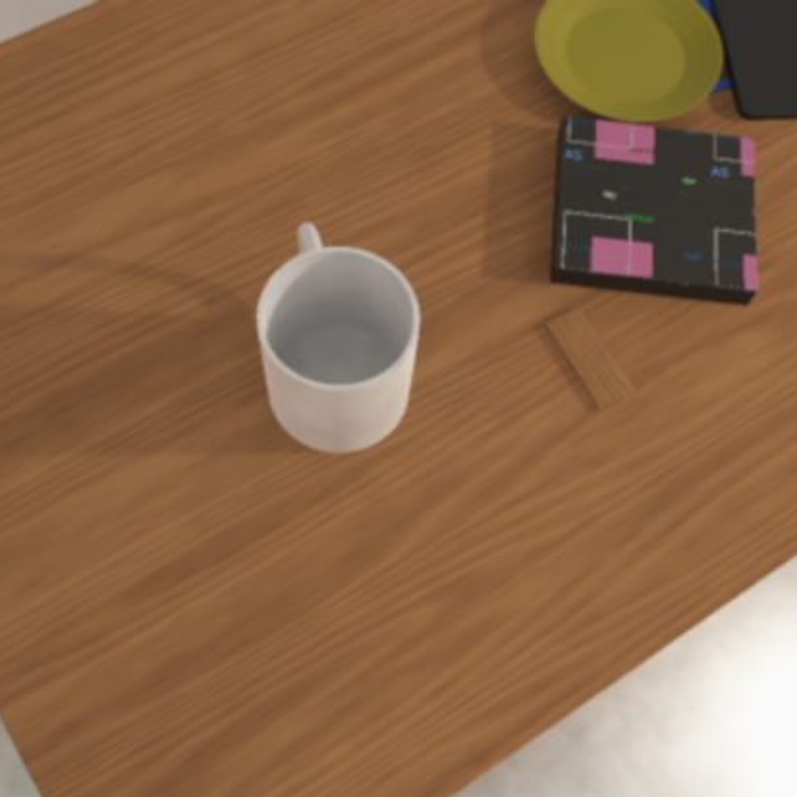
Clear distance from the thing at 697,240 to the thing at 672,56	0.5 centimeters
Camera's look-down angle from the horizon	65 deg
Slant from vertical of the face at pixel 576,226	90 deg
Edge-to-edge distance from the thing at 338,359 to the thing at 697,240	12.4 centimeters
